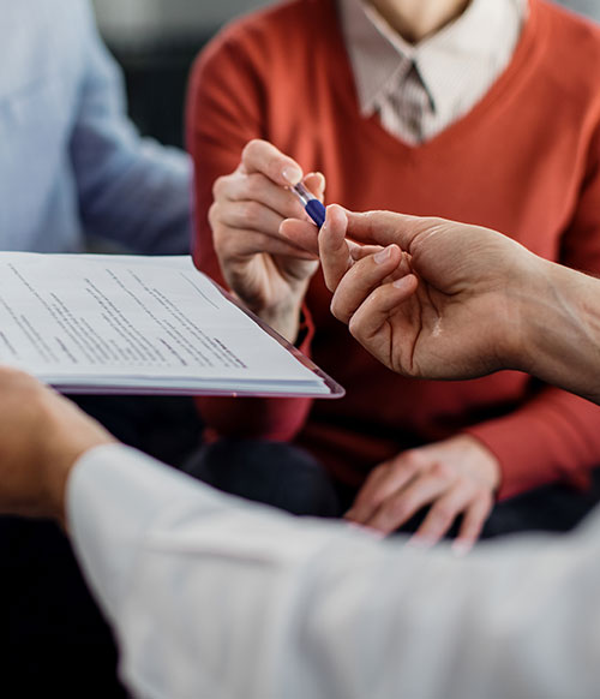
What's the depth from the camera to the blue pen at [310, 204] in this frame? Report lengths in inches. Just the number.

32.3

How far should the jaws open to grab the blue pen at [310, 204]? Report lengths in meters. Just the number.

0.011

